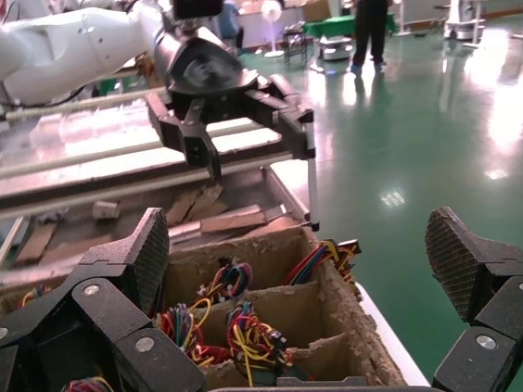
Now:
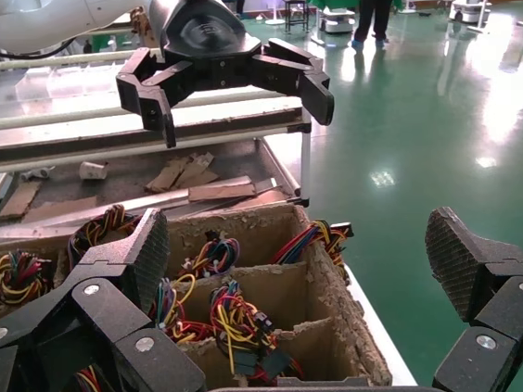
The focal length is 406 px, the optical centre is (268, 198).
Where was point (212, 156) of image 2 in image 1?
[222, 187]
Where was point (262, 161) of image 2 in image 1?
[271, 189]
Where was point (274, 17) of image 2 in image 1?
[273, 49]
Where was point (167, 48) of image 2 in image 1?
[172, 88]
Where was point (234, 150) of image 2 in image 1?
[242, 181]
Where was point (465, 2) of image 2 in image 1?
[458, 20]
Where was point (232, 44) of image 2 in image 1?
[231, 80]
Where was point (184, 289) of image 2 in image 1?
[200, 315]
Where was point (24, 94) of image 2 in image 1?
[38, 140]
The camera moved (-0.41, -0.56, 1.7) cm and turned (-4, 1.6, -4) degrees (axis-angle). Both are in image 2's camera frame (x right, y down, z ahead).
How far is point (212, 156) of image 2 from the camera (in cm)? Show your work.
In image 1: (222, 187)
Lens distortion: small
With the camera's turn undone = (222, 187) rotated by (4, -1.6, 4) degrees = (212, 155)
Parallax in y = 155 - 156 = -1 px, too small to triangulate
Depth ~ 160.0 cm
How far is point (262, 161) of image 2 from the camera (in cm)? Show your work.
In image 1: (271, 189)
Lens distortion: small
With the camera's turn undone = (271, 189) rotated by (4, -1.6, 4) degrees = (261, 160)
Parallax in x = 261 - 262 = -1 px, too small to triangulate
Depth ~ 156.4 cm
